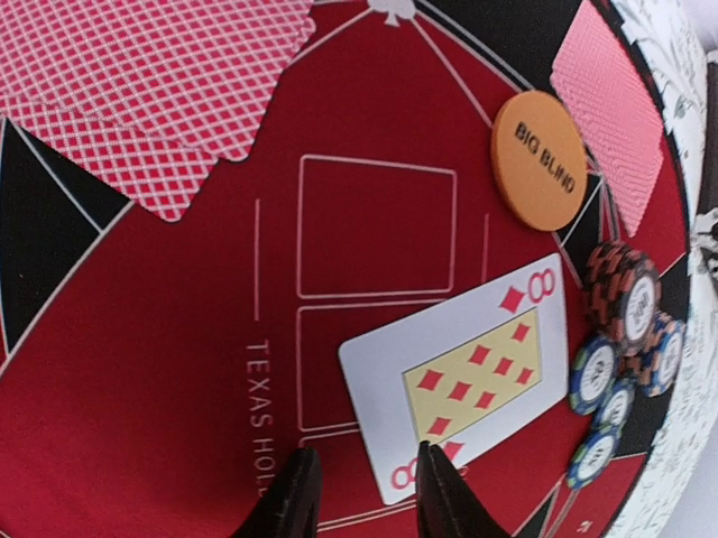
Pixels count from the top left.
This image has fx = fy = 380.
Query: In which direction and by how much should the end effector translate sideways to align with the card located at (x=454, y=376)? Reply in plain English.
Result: The lateral shift required before the jaws line up with the card located at (x=454, y=376) is 1.1 inches to the right.
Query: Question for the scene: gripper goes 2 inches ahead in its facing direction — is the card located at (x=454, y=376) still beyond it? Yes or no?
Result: No
